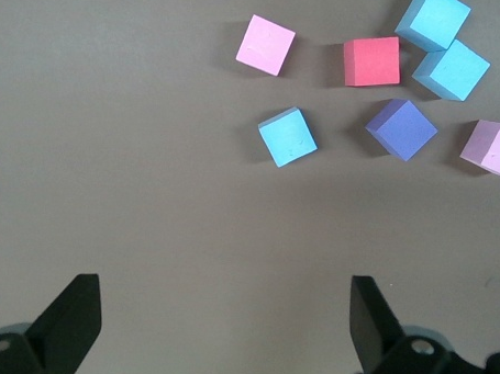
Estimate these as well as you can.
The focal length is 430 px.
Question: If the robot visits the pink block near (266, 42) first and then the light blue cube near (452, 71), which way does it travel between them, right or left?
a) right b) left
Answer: a

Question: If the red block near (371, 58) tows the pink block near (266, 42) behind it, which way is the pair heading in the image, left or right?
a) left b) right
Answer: b

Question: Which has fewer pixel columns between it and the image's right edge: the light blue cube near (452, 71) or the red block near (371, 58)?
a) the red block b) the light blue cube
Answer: b

